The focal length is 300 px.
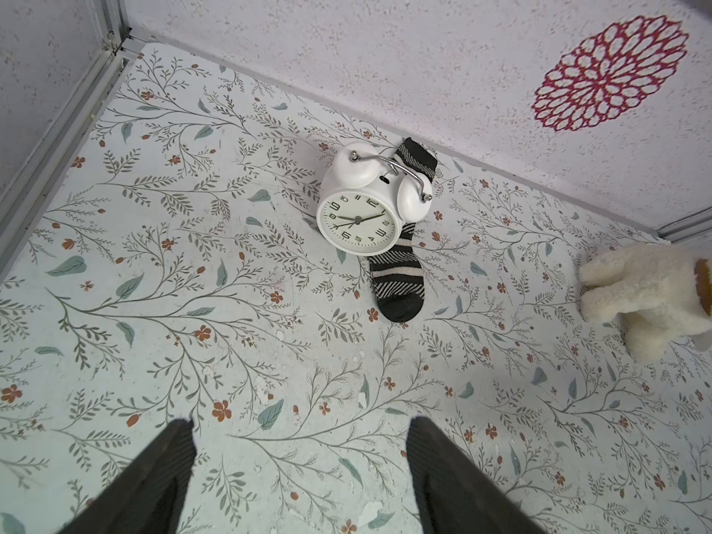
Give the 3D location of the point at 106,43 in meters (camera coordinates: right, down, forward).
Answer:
(-0.373, -0.316, 0.390)

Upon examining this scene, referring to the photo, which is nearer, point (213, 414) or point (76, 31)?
point (213, 414)

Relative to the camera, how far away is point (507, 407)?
42.4cm

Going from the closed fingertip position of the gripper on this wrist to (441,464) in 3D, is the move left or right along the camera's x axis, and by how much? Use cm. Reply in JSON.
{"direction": "right", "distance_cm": 3.6}

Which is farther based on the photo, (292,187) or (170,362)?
(292,187)

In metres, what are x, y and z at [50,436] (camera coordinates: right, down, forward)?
(-0.256, 0.135, 0.214)

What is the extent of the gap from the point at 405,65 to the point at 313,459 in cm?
52.7

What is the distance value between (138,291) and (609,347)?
687 millimetres

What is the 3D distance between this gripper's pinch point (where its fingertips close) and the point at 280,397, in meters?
0.237

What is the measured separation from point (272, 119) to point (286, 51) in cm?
11.4

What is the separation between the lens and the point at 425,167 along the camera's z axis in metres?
0.521

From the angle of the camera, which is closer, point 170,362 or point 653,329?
point 170,362

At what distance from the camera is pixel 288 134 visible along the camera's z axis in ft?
1.445

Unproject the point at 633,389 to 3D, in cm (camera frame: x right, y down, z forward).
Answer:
(41.7, 17.5, 53.6)

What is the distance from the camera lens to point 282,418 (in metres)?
0.301

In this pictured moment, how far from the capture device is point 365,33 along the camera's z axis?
0.443 m

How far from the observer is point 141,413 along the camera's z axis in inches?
9.74

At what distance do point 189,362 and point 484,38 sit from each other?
0.555m

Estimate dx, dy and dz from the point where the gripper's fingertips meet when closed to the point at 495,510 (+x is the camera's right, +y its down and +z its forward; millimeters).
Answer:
(42, -5, -30)

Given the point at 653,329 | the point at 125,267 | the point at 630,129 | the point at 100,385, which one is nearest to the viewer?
the point at 100,385

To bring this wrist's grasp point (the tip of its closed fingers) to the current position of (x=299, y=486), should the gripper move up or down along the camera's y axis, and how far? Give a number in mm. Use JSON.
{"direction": "down", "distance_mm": 150}

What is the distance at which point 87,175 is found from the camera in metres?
0.297

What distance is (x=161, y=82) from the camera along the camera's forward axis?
0.383m

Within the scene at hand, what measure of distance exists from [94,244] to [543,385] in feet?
1.939

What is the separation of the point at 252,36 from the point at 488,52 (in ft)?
1.159

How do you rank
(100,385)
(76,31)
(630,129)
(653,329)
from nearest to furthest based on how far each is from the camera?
(100,385) → (76,31) → (653,329) → (630,129)

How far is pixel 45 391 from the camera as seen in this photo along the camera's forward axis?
0.221 meters
